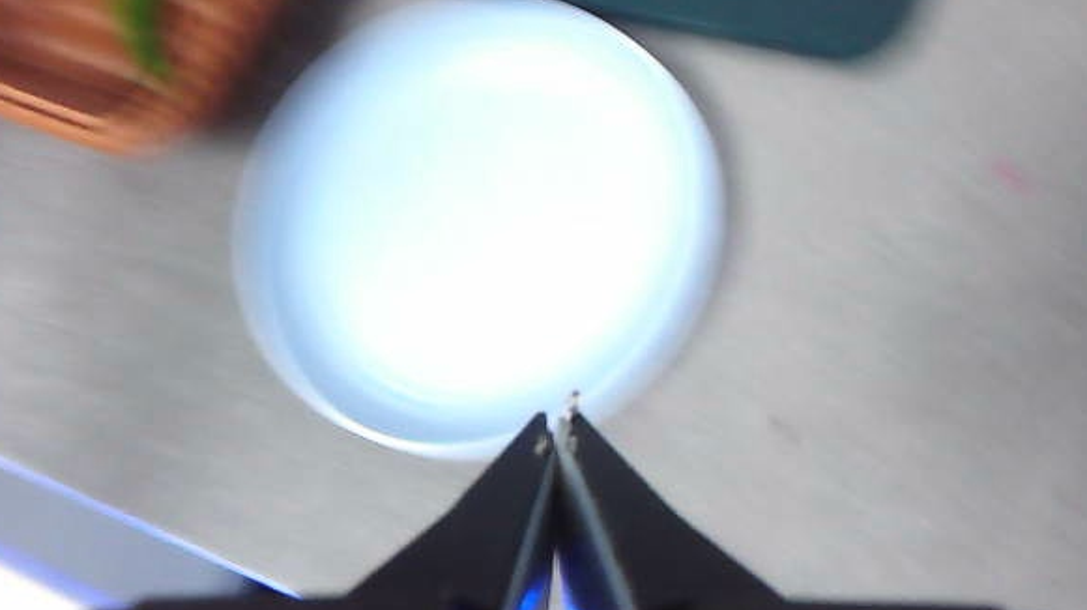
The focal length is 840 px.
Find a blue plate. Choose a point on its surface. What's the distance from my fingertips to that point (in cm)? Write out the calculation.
Where the fingertips would meet: at (564, 474), depth ≈ 12.3 cm
Blue plate: at (476, 210), depth ≈ 37.5 cm
Forward = object depth − fingertip depth = 37.5 − 12.3 = 25.2 cm
Right of the fingertips ≈ -3.7 cm
Down from the fingertips ≈ -5.7 cm
Straight-line distance = √(forward² + right² + down²) = √(25.2² + (-3.7)² + (-5.7)²) = 26.1 cm
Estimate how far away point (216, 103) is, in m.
0.383
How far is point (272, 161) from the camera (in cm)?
40.4
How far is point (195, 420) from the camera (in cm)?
37.8
